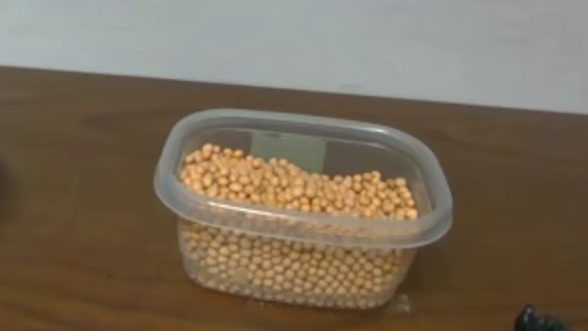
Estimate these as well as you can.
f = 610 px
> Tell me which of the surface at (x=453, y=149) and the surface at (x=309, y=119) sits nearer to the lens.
The surface at (x=309, y=119).
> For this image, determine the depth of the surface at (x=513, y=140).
Around 0.585 m.
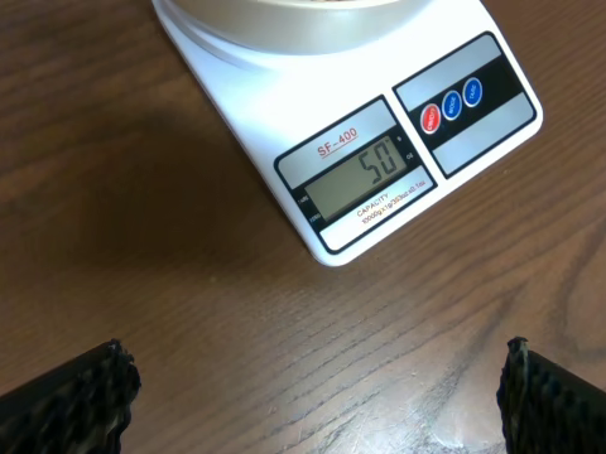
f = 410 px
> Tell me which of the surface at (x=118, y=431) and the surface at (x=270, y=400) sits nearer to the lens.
The surface at (x=118, y=431).
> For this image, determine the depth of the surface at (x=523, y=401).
Around 0.090 m.
